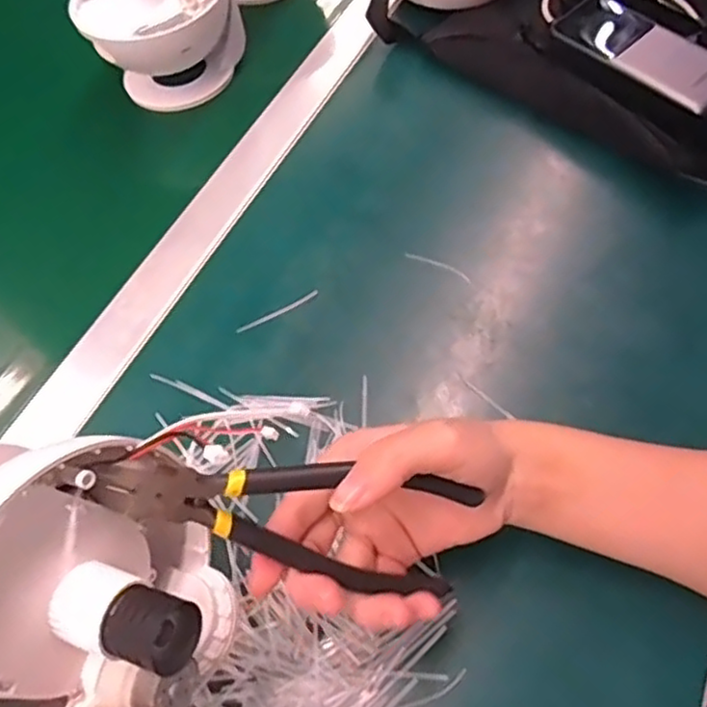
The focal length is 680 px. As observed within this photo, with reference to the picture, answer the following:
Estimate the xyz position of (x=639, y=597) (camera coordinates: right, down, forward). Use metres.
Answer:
(0.135, 0.115, 0.326)

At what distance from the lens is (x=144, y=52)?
48.7 centimetres

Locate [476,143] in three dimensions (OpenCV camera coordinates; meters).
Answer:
(0.090, -0.155, 0.490)

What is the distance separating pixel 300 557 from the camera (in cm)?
27.6

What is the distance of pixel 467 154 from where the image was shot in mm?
483

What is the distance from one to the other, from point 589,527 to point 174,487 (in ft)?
0.593

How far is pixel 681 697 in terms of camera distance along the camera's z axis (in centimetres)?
30.8

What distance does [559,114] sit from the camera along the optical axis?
48.3 centimetres

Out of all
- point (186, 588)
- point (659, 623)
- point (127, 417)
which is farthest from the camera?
point (127, 417)

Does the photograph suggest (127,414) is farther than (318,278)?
No

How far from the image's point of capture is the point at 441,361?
1.327 ft

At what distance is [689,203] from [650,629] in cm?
27.3

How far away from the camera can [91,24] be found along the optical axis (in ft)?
1.613

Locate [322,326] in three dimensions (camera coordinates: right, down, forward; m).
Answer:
(-0.020, -0.018, 0.421)

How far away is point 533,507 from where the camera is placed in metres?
0.305

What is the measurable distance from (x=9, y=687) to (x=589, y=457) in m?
0.239

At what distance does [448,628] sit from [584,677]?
0.064 metres

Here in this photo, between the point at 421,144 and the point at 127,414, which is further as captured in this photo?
the point at 421,144

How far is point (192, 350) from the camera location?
42.2cm

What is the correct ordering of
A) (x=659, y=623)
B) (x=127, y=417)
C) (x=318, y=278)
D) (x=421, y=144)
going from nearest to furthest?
(x=659, y=623), (x=127, y=417), (x=318, y=278), (x=421, y=144)

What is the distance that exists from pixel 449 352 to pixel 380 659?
0.173 meters

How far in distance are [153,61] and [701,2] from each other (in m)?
0.413
